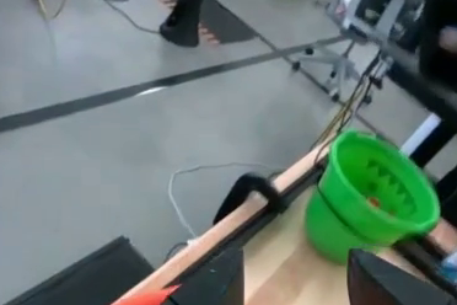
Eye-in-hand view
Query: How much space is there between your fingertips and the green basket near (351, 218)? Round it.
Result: 39 centimeters
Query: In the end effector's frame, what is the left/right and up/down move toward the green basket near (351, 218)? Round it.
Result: right: 10 centimeters / down: 14 centimeters
